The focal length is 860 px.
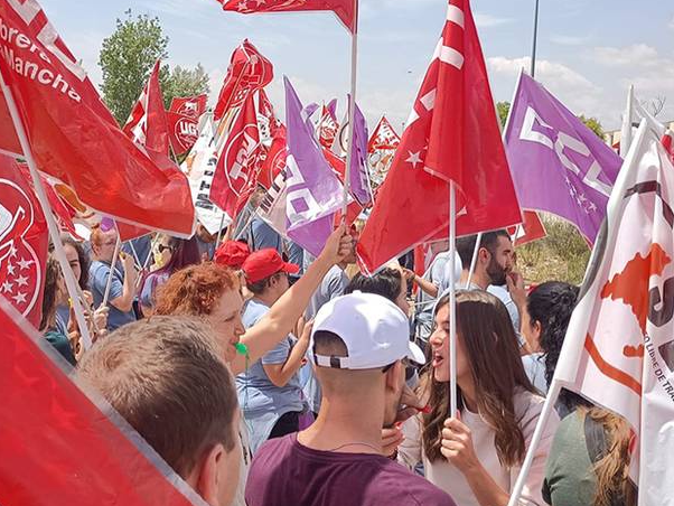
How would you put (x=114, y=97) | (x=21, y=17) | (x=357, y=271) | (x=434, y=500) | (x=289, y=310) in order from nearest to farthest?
(x=434, y=500), (x=21, y=17), (x=289, y=310), (x=357, y=271), (x=114, y=97)

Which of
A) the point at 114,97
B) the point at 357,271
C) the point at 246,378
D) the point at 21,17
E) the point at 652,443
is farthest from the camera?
the point at 114,97

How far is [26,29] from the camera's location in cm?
313

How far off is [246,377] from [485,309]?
1588 millimetres

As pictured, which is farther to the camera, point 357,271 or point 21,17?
point 357,271

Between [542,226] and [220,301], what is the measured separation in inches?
191

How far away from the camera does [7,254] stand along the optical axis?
4.53 m

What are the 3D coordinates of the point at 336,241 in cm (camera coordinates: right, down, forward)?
(-1, -6, 408)

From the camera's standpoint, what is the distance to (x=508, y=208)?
3.97 metres

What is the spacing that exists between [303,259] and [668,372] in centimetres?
814

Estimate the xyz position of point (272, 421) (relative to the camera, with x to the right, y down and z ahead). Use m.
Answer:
(-0.34, 0.88, 4.54)

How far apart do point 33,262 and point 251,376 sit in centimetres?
133

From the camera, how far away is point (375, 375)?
2410mm

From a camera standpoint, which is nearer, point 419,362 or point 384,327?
point 384,327

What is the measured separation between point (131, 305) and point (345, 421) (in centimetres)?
517

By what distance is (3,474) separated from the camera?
1516 mm

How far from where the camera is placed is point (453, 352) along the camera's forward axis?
10.4 ft

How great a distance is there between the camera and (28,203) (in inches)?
180

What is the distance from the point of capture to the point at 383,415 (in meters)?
2.44

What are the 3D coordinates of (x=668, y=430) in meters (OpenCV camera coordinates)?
(0.94, 0.50, 2.54)

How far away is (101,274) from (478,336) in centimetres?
535

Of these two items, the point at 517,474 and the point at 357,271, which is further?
the point at 357,271

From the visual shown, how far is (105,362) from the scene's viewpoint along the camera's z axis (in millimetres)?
1822
